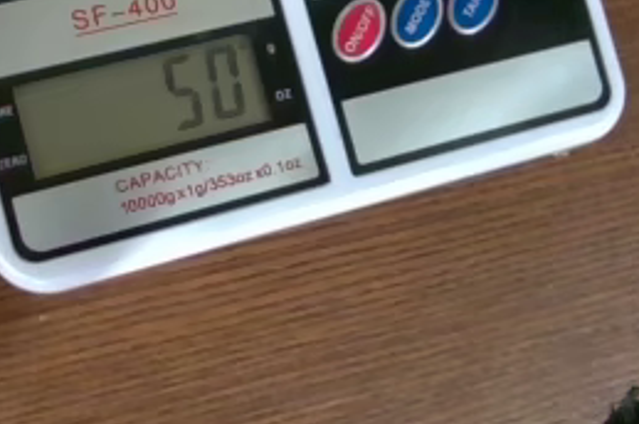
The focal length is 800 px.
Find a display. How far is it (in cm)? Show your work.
Pixel: (141, 104)
Endpoints: (22, 134), (257, 75)
Size in pixels = √((257 − 22)² + (134 − 75)²) = 242 px
True size ≈ 5.2 cm
Depth = focal length × true size / size in pixels = 800 × 5.2 / 242 = 17.2 cm
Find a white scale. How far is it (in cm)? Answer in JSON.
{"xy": [267, 8], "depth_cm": 17.9}
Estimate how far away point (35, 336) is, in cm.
17.6
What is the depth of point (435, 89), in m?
0.184
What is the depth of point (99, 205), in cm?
16.8
